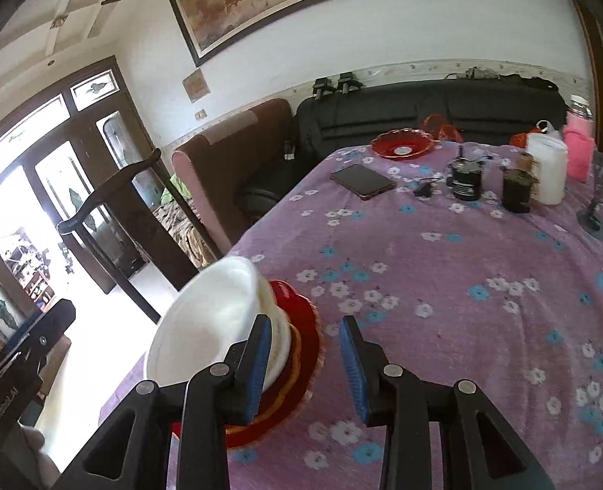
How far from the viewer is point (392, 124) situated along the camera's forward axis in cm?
128.0

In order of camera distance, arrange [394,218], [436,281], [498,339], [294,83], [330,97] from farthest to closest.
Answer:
1. [294,83]
2. [330,97]
3. [394,218]
4. [436,281]
5. [498,339]

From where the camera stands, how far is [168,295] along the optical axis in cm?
185.0

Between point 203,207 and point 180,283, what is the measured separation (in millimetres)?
710

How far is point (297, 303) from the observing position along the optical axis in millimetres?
250

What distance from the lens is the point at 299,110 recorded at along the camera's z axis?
156.4cm

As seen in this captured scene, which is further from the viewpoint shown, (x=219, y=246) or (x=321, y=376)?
(x=219, y=246)

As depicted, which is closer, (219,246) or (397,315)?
(397,315)

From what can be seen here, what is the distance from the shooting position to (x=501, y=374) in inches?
5.96

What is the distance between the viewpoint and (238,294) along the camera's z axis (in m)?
0.240

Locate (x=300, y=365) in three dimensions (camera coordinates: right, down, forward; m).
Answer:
(-0.001, 0.109, 0.210)

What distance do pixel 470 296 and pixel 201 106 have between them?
2675 millimetres

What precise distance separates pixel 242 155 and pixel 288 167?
293 mm

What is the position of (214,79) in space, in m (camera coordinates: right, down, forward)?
(-0.796, -1.528, 1.852)

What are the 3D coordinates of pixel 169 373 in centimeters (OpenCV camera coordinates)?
(-12.8, 12.3, 19.6)

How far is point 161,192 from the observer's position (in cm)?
288.6

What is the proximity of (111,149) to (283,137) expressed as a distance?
7.535 feet

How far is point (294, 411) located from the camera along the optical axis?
0.531 feet

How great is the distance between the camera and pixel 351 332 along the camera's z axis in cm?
10.1

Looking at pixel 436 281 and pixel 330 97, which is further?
pixel 330 97

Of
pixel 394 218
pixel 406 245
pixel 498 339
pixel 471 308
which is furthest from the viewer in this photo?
pixel 394 218

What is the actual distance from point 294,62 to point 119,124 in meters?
2.365

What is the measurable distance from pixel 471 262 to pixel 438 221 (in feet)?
0.321
